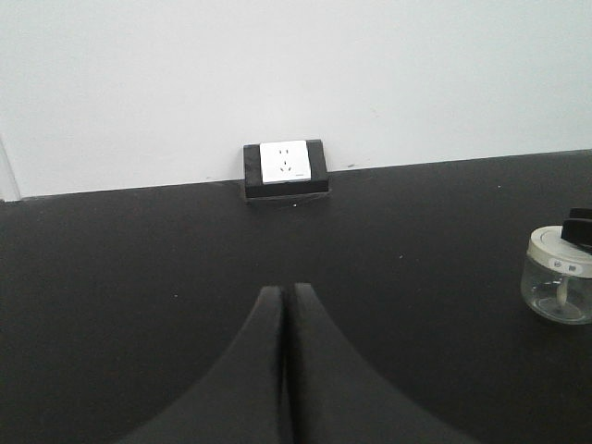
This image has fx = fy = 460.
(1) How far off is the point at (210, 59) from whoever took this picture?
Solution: Approximately 30.1 inches.
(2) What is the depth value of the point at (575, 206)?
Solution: The camera is 26.9 inches from the point at (575, 206).
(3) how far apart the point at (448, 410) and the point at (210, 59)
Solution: I'd say 24.4 inches.
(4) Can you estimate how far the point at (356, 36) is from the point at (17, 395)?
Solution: Roughly 26.8 inches.
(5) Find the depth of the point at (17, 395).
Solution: It's roughly 17.0 inches from the lens.
